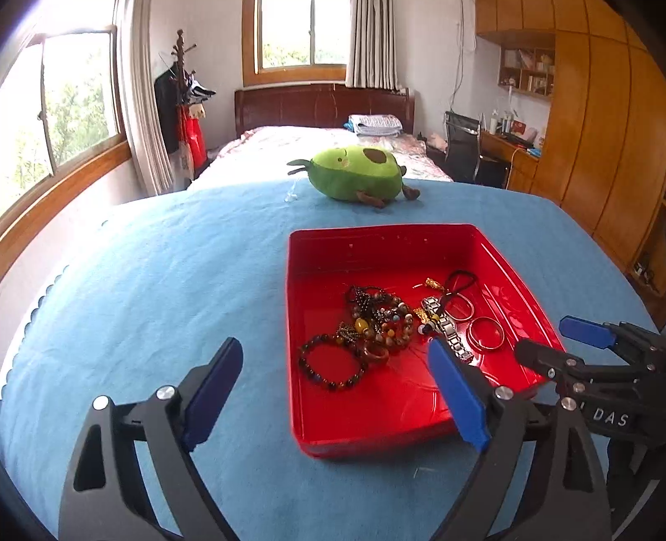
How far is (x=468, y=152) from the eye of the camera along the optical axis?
6.009ft

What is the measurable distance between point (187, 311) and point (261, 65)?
2.742 m

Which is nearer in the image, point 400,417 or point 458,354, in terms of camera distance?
point 400,417

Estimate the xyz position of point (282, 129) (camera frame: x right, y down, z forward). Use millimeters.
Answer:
(-458, -1276, 2072)

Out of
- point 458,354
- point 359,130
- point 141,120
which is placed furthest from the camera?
point 359,130

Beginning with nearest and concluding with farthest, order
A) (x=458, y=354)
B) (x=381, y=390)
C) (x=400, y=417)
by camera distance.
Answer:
1. (x=400, y=417)
2. (x=381, y=390)
3. (x=458, y=354)

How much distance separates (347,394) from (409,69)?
2.891m

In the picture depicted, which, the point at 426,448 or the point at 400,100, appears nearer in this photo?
the point at 426,448

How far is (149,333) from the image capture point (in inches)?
9.98

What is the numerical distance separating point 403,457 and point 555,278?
396mm

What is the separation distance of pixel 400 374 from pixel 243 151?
2121 millimetres

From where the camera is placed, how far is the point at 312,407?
20.5cm

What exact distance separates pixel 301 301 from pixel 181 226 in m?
0.324

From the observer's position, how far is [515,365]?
224 mm

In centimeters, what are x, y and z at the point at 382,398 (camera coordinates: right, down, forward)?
(4.4, 11.6, 21.2)

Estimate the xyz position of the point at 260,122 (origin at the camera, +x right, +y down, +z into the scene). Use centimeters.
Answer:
(-72.2, -146.9, 220.0)

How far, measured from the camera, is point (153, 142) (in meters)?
1.338

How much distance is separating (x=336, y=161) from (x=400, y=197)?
0.157 meters

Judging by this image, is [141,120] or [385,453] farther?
[141,120]

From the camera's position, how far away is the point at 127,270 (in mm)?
341

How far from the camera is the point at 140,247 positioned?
0.393 metres

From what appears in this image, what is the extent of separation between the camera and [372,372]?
233 millimetres

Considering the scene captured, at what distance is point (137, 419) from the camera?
2.14 inches
